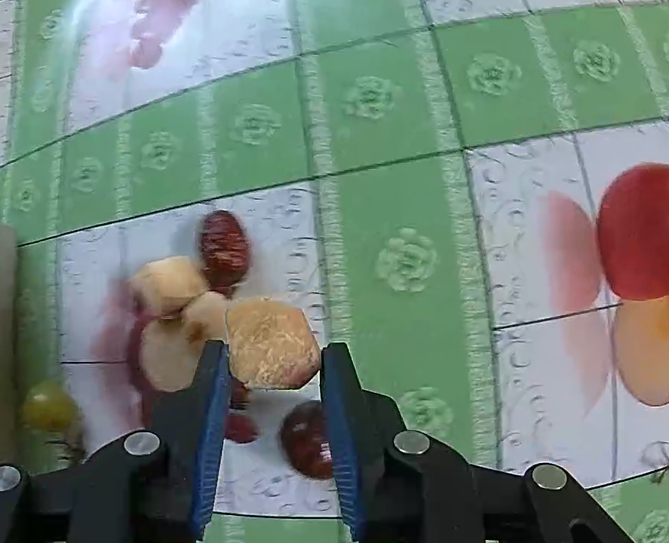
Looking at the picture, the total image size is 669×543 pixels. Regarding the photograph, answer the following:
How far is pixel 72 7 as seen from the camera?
238 mm

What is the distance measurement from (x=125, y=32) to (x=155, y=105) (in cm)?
6.4

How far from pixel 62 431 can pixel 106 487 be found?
0.17 meters

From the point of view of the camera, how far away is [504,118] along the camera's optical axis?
168 mm

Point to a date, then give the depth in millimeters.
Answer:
[224, 246], 172 millimeters

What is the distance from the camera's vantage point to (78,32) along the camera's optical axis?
0.23 metres

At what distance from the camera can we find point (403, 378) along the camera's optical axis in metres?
0.17

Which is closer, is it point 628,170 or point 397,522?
point 397,522

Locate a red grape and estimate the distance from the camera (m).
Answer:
(307, 437), 0.149 m

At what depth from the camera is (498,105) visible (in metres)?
0.17

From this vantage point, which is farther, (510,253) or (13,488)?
(510,253)

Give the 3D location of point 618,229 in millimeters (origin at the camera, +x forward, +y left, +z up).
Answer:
(153, -110, 13)

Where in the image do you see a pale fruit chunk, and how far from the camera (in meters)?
(270,344), 0.118 meters

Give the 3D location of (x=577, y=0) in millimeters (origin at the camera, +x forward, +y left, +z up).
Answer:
(164, -116, 118)

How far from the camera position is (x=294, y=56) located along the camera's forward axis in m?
0.19

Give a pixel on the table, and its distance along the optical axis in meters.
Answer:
(381, 108), 0.180 meters

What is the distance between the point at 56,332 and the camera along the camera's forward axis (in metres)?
0.21

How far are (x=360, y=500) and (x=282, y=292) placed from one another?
0.380 ft

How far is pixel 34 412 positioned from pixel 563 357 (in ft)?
0.76

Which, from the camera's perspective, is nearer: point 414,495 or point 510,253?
point 414,495

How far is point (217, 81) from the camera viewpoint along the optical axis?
0.20m
